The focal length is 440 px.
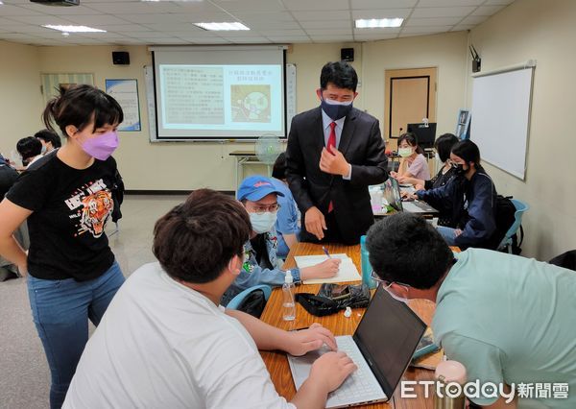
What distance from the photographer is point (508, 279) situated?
1088 mm

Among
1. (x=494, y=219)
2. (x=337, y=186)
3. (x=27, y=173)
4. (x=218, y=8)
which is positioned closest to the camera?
(x=27, y=173)

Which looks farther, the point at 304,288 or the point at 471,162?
the point at 471,162

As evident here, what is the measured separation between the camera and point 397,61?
6859 mm

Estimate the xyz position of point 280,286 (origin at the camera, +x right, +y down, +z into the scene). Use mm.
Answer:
(-29, 332, 1763)

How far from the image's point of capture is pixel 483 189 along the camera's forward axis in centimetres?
309

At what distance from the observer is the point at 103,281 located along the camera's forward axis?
1.82 m

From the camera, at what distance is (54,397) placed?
5.68 feet

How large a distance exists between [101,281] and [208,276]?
3.45 feet

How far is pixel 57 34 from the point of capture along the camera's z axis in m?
6.40

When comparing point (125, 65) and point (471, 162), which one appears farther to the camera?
point (125, 65)

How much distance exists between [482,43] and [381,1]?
201cm

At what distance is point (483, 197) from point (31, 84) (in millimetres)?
7752

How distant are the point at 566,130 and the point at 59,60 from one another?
7.93 metres

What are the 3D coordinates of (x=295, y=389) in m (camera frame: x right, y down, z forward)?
(0.02, 0.48, 1.14)

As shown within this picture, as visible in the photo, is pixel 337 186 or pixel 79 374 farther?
pixel 337 186

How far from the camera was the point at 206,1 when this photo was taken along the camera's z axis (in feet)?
14.3

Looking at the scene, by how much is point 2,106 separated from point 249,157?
401 cm

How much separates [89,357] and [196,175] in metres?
7.14

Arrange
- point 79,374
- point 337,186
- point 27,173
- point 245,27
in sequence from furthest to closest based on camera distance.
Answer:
point 245,27, point 337,186, point 27,173, point 79,374

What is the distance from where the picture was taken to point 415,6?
15.3ft

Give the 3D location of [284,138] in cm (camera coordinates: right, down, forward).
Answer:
(-6, -113, 748)

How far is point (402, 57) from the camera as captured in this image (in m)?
6.81
